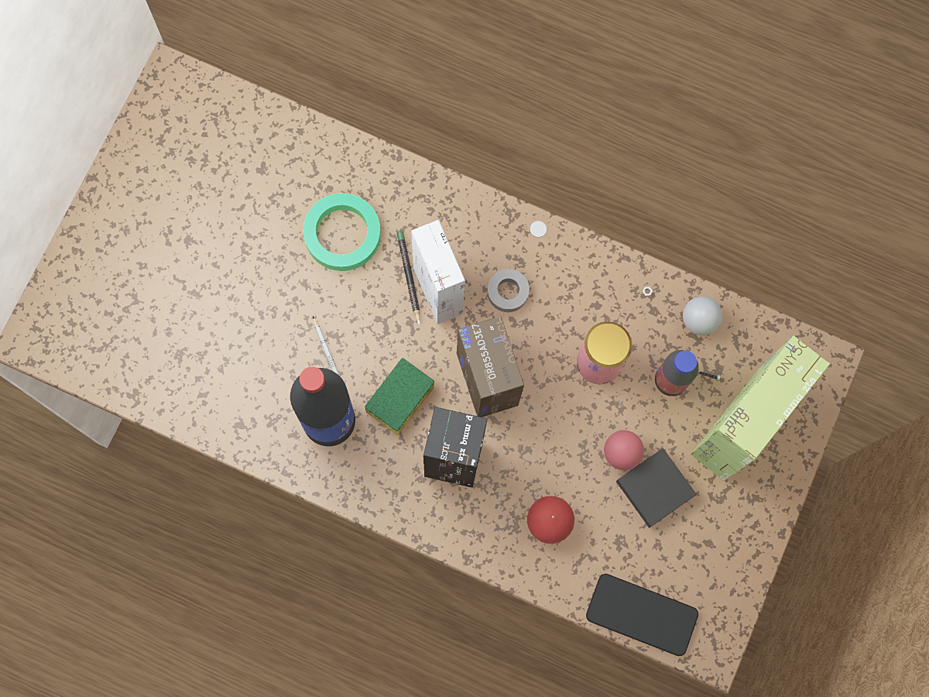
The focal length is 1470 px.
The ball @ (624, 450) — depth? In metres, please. 2.06 meters
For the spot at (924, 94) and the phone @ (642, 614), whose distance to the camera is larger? the spot at (924, 94)
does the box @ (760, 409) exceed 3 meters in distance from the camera no
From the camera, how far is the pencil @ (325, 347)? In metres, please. 2.13 meters
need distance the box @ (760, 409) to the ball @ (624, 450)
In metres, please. 0.23 meters
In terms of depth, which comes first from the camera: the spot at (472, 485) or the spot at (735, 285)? the spot at (472, 485)
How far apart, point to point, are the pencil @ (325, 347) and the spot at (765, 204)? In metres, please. 1.27 meters
